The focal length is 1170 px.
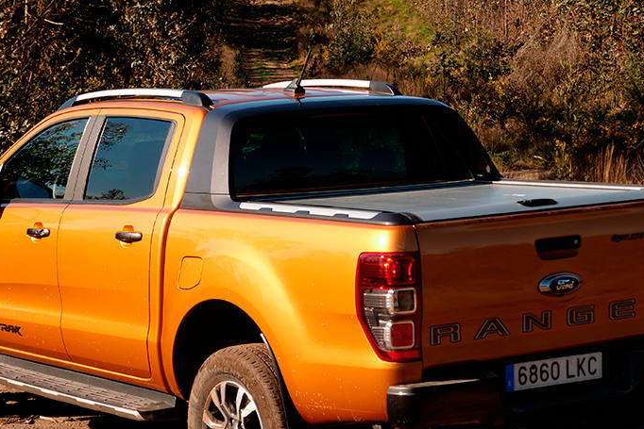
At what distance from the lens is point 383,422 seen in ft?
15.1

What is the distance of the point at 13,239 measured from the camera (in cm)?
654

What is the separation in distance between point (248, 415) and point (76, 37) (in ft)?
47.2

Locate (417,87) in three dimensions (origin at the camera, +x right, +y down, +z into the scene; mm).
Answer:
(1931, -2576, 23911)

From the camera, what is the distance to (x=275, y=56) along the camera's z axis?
41.1 metres

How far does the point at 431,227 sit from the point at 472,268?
24 cm

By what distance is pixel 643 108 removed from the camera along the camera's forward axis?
56.2 feet

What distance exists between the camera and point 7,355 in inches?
270

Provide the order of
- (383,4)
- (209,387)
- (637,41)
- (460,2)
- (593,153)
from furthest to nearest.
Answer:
(383,4), (460,2), (637,41), (593,153), (209,387)

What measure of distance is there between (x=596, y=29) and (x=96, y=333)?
18.3 metres

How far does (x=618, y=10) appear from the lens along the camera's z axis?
22.5m

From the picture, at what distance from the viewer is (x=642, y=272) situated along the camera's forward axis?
5103 millimetres

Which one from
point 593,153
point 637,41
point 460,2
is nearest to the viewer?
point 593,153

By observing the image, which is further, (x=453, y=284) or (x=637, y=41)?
(x=637, y=41)

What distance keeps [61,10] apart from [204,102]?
811 centimetres

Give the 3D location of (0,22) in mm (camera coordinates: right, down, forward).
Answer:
(-3336, -2001, 12031)

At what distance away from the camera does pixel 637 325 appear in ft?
16.8

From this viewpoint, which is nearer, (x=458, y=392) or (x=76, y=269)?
(x=458, y=392)

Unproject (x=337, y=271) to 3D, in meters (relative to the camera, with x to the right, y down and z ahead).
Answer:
(0.06, 0.22, 4.57)

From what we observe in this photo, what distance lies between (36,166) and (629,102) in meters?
12.1

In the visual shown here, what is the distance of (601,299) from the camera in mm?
4963

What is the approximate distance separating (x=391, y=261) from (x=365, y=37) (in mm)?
31103
